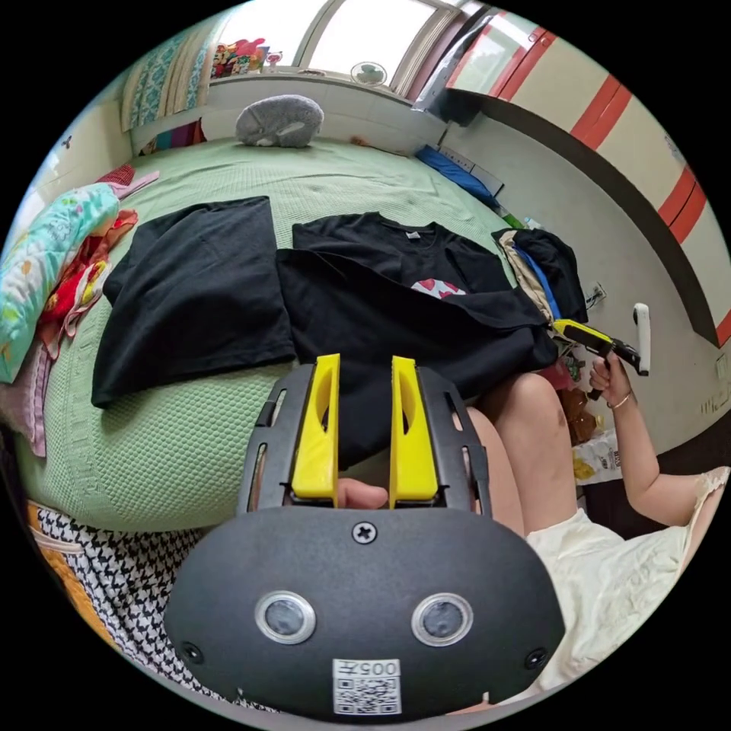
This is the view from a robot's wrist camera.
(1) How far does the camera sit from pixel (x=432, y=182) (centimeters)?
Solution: About 88.4 centimeters.
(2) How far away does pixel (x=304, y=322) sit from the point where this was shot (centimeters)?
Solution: The depth is 29.4 centimeters.
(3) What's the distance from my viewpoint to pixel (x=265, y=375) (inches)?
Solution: That's 10.1 inches.
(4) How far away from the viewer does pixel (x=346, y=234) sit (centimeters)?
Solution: Its depth is about 39.5 centimeters.
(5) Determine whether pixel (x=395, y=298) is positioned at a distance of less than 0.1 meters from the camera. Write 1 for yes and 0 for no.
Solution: 0
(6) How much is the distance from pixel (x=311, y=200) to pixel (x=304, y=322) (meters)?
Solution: 0.390 meters or so.
